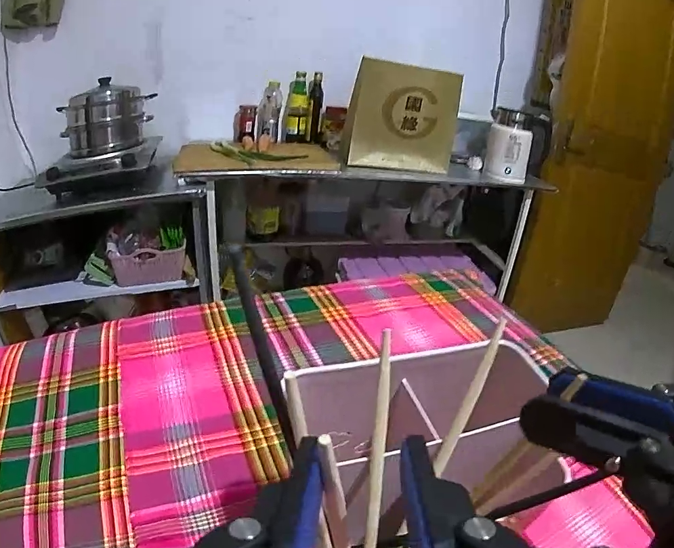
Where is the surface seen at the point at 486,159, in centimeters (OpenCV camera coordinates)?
(47.5, -38.7, 126.7)

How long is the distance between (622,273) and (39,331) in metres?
2.589

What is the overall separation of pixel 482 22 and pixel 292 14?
29.16 inches

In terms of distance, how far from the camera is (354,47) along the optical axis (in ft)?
4.434

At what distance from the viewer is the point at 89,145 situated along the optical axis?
0.984 m

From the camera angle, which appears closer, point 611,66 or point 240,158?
point 240,158

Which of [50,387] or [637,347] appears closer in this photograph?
[50,387]

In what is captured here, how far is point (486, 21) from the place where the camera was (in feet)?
4.541

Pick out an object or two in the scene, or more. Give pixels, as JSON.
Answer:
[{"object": "thin black stick", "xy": [257, 344]}, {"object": "pink divided holder", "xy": [494, 418]}]

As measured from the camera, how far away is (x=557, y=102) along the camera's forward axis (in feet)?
4.133

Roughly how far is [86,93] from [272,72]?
637 millimetres

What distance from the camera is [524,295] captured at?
156.1 centimetres

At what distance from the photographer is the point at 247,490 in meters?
0.283

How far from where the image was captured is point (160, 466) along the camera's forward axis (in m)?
0.292

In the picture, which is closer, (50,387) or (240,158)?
(50,387)

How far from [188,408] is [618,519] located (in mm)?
408

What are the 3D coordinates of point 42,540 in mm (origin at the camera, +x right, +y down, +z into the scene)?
(-232, 188, 208)

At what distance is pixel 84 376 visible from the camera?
37.2 centimetres
